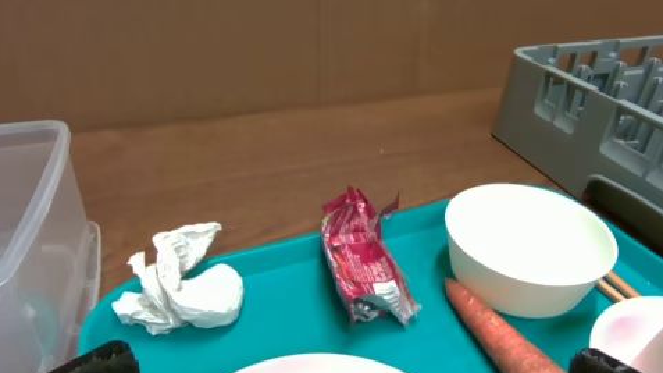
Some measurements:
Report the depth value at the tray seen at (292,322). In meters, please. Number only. 0.31
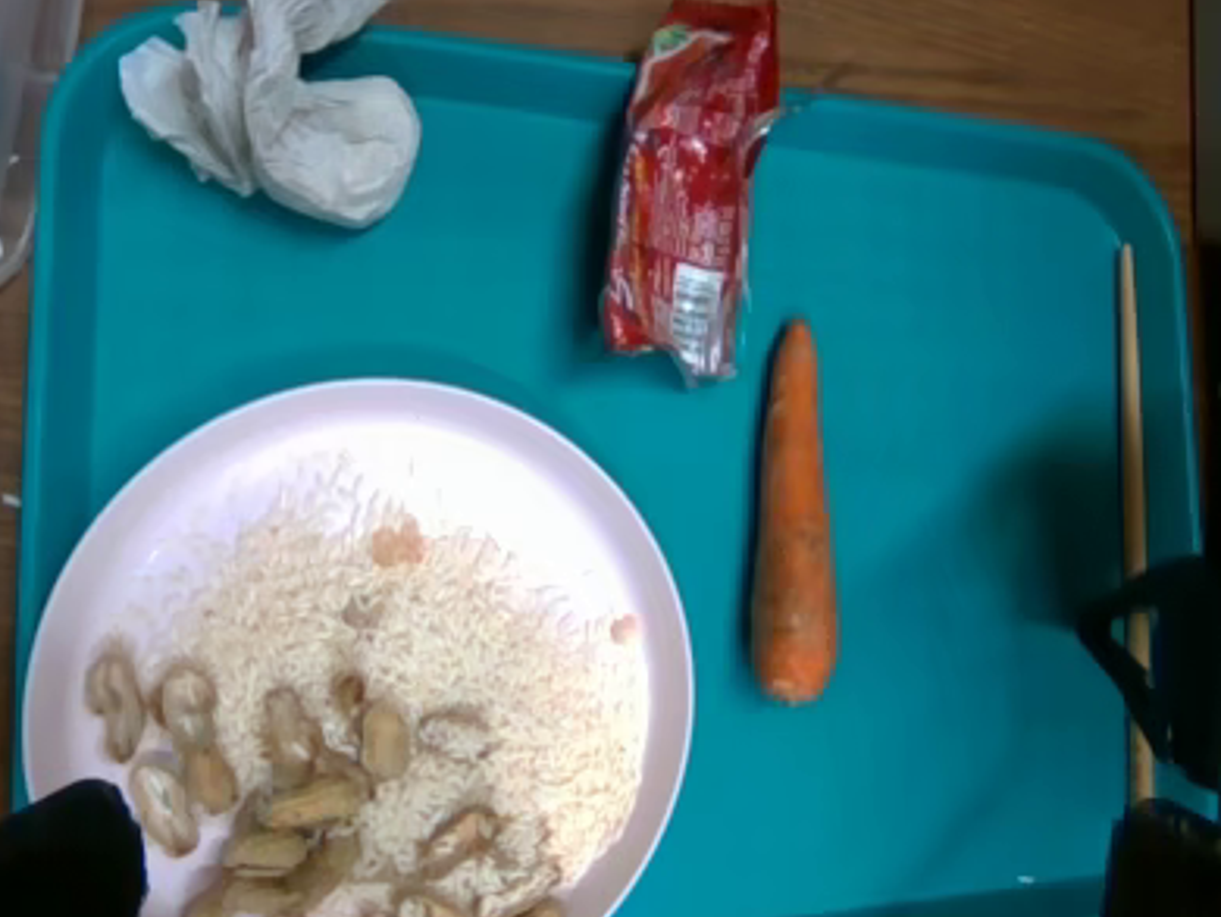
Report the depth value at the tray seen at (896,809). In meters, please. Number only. 0.36
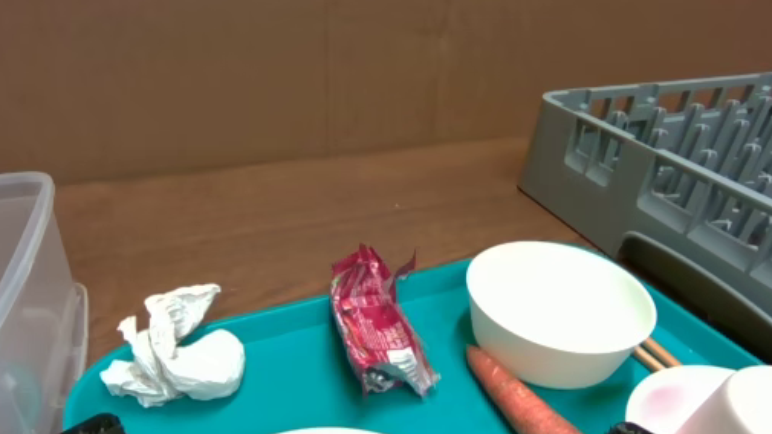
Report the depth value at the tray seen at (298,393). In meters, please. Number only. 0.31
